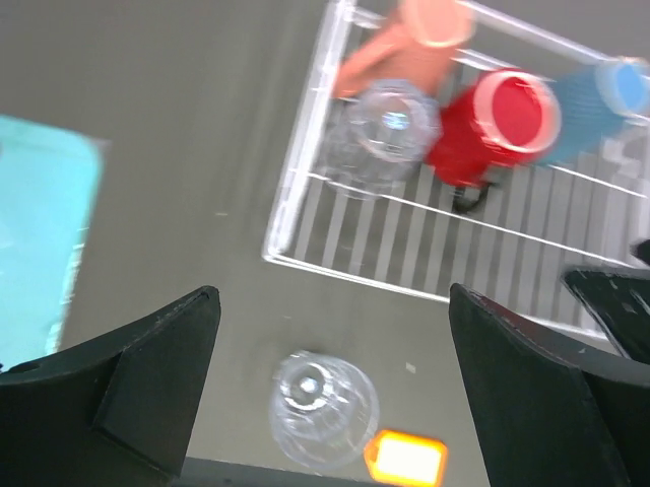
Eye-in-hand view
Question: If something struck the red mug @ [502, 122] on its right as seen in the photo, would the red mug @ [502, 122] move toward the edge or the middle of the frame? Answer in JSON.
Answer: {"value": "the middle"}

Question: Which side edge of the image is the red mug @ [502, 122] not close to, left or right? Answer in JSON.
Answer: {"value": "left"}

